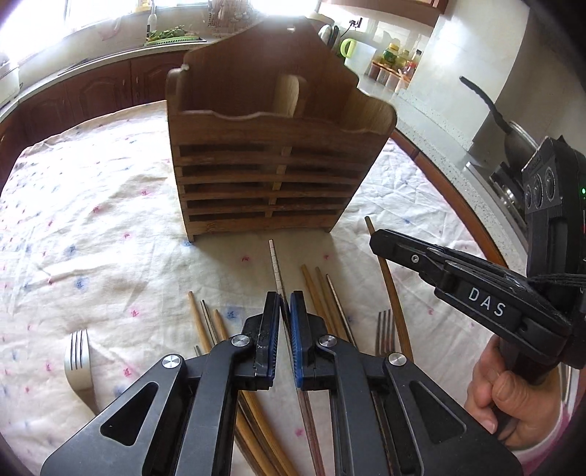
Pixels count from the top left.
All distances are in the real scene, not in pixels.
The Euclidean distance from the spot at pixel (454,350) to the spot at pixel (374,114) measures 25.2 cm.
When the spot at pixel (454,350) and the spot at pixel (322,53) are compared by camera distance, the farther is the spot at pixel (454,350).
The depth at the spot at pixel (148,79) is 72.0 cm.
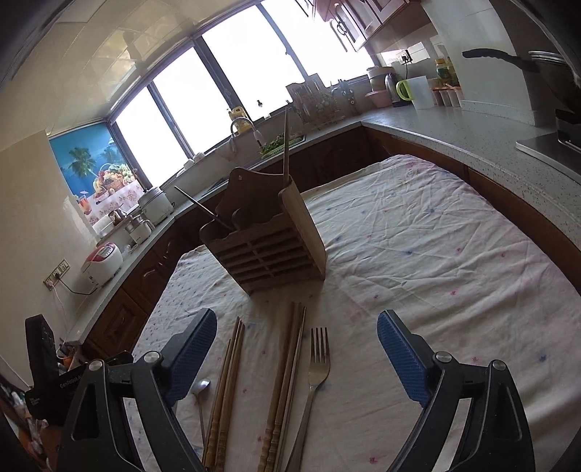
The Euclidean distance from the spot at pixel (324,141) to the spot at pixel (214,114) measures 125.6 cm.
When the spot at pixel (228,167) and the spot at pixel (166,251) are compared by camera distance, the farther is the spot at pixel (228,167).
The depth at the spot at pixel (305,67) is 145.3 cm.
